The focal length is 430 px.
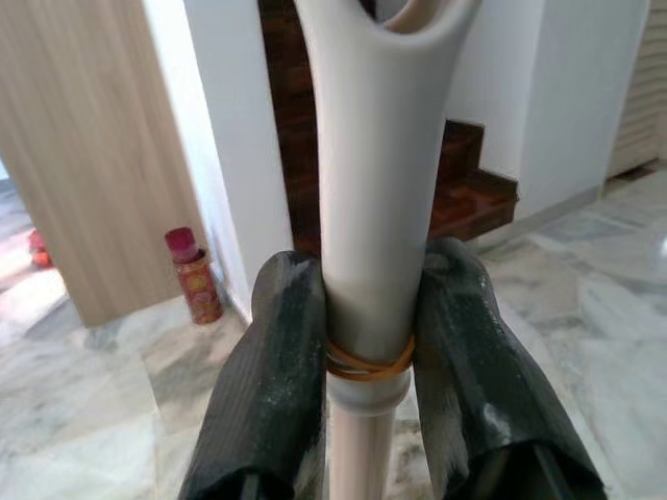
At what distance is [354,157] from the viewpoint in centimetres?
6.7

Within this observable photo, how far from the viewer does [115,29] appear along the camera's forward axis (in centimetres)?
106.4

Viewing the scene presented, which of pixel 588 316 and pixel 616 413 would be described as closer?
pixel 616 413

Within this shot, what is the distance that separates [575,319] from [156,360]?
3.834ft

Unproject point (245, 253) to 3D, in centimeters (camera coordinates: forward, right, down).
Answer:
(102.8, -22.0, 1.7)

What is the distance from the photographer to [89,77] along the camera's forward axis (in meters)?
1.081

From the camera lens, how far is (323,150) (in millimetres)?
71

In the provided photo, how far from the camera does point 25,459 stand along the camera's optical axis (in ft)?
3.126

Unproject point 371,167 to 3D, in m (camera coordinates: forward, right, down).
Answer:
(0.067, 0.005, -0.013)

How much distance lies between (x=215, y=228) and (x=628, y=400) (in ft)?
3.681

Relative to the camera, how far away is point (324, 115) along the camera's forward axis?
0.068 m

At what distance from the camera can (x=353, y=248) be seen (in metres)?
0.075

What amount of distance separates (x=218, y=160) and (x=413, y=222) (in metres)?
0.902

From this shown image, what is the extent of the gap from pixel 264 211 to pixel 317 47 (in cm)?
96.1

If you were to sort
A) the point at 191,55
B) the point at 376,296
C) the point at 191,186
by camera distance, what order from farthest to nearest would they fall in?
the point at 191,186 > the point at 191,55 > the point at 376,296

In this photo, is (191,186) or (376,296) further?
(191,186)

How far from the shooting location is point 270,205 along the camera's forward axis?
100.9 centimetres

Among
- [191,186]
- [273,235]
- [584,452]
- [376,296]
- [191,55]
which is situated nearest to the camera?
[584,452]

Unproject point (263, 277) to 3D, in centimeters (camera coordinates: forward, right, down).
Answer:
(9.0, -1.5, 0.7)

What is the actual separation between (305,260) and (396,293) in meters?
0.019

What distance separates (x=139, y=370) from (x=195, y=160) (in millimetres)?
591

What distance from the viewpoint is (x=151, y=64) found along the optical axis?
1.136 m
